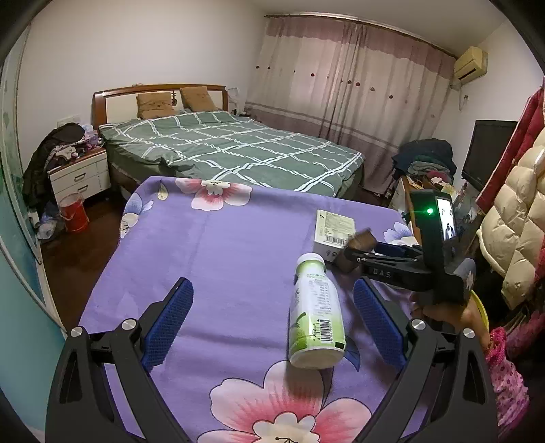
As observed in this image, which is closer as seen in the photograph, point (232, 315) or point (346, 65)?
point (232, 315)

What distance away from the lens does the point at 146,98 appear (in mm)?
1589

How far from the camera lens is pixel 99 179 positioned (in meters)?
1.341

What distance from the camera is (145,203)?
37.2 centimetres

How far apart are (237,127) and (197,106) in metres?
0.662

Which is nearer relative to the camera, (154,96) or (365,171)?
(154,96)

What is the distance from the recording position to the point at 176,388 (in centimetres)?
13.9

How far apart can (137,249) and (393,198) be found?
218.0cm

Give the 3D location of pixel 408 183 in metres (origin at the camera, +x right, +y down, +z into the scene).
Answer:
(1.288, -0.386, 1.620)

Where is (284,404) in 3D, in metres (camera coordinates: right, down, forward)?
(0.014, 0.173, 0.146)

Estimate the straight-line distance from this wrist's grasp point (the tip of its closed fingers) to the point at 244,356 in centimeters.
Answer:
11.9

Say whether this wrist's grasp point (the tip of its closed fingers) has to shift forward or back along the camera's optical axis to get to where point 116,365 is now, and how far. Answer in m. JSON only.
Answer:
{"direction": "back", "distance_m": 0.087}

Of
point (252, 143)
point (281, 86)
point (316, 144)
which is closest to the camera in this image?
point (252, 143)

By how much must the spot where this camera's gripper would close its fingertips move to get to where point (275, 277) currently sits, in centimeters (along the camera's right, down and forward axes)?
(0.8, 3.9, 15.7)

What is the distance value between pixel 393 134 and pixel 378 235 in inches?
105.05

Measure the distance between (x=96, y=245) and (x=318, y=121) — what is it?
3.043 metres

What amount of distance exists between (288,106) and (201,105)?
53.83 inches

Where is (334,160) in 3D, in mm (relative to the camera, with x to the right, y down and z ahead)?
(490, -492, 1502)

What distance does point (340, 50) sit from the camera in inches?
82.53

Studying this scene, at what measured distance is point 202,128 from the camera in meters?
1.829

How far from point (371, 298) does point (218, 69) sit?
3.208 metres

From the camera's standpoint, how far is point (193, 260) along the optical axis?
284mm

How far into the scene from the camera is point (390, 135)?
7.621 feet

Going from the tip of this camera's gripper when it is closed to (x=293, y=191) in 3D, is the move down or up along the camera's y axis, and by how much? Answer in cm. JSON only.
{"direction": "up", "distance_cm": 10.8}

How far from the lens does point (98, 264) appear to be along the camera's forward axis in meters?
0.990

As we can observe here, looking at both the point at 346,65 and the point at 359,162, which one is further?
the point at 346,65

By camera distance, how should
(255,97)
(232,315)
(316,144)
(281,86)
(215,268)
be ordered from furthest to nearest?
(255,97) → (281,86) → (316,144) → (215,268) → (232,315)
